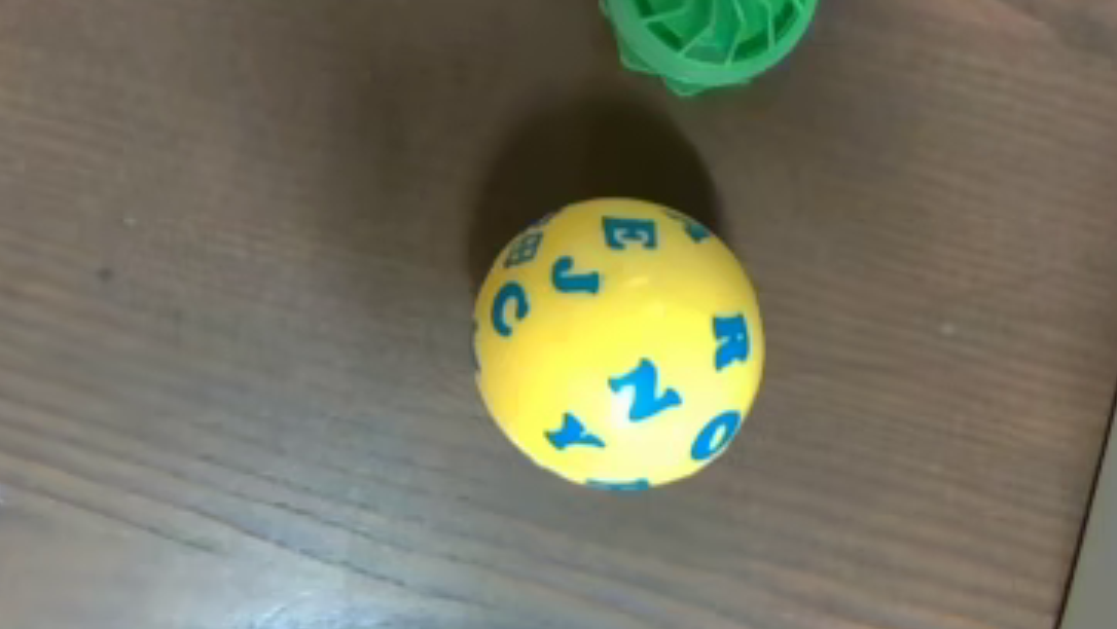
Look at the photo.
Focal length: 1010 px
How far into the scene is the ball, counting from the camera? Give it in centimetres. Tell me briefly. -> Looking through the camera, the ball is about 20.0 cm away.
Looking at the picture, what's the actual width of the ball? Give it in centimetres. Tell me briefly. -> The width of the ball is 6.2 cm.
